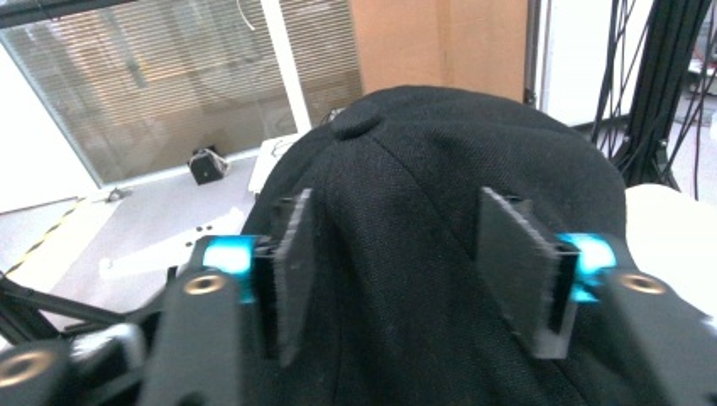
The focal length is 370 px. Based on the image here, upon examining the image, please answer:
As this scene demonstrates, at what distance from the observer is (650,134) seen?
3.549 feet

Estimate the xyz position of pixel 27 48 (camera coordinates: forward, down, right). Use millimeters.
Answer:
(2103, -887, -1900)

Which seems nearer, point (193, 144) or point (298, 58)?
point (298, 58)

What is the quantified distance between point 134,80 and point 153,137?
1.227 feet

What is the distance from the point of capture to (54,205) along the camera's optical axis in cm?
252.9

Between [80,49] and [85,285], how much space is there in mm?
1400

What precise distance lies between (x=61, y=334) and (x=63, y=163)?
1.741 metres

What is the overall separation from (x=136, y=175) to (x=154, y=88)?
0.648m

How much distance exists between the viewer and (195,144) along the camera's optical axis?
98.00 inches

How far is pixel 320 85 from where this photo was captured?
2048 millimetres

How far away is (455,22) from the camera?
1.506 m

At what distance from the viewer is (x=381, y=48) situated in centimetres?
152.3

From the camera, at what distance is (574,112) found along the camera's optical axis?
68.76 inches

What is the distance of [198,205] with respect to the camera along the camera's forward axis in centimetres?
212.7

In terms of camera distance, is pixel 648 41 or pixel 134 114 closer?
pixel 648 41

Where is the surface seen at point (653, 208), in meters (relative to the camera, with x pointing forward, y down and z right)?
(0.457, 0.008, 0.370)

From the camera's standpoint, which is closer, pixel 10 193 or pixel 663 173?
pixel 663 173

